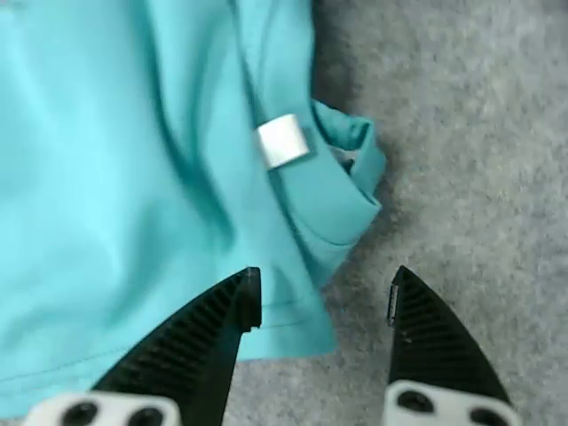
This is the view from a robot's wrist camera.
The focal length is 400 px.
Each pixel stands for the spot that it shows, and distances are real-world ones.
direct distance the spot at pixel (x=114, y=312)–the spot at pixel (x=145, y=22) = 10.6 cm.
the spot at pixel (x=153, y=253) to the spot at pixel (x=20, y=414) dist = 8.6 cm.
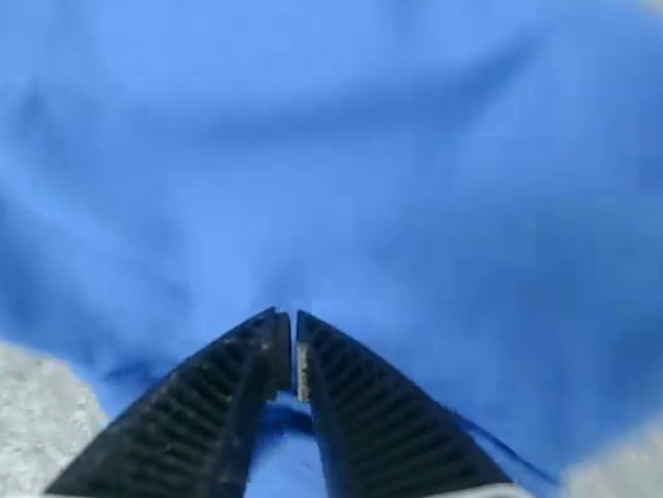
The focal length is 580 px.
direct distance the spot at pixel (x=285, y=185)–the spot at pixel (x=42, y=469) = 12.0 cm.
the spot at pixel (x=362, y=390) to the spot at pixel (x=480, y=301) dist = 6.6 cm.
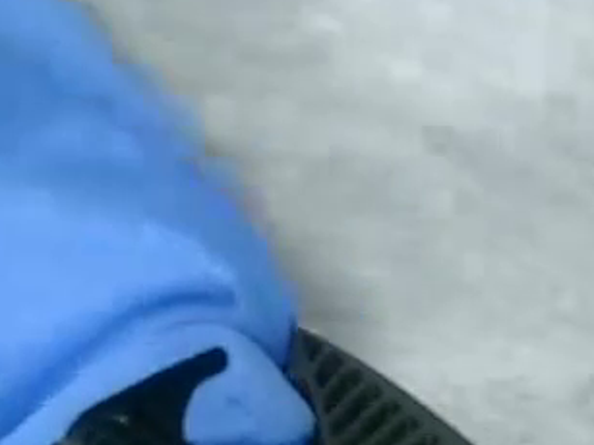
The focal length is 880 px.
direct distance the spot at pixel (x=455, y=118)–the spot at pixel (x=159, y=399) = 7.5 cm.
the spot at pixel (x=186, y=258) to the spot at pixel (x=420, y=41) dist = 5.8 cm.
